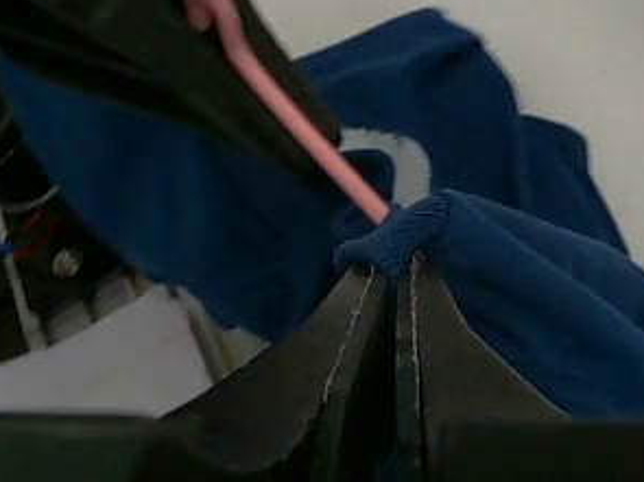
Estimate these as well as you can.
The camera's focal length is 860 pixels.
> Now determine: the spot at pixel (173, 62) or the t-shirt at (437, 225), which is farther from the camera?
spot at pixel (173, 62)
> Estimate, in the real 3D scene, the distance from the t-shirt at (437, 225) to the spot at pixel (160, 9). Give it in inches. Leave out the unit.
3
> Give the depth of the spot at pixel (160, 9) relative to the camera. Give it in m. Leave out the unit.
0.17
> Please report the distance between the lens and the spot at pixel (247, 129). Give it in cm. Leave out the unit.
19
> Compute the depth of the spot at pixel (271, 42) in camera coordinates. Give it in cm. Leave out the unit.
19
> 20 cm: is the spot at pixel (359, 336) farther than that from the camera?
nope
